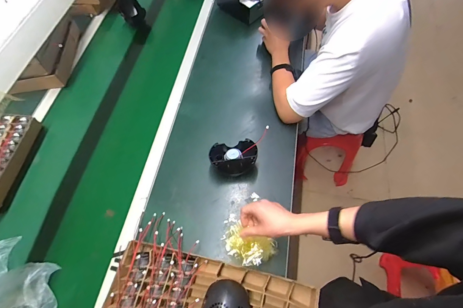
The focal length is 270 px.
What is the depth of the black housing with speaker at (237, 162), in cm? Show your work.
Edges: (208, 156), (257, 156)
Real span ~ 13.8 cm
Apparent span = 257 - 208 = 49 px
Depth = focal length * real span / apparent span = 270 * 13.8 / 49 = 76.0 cm
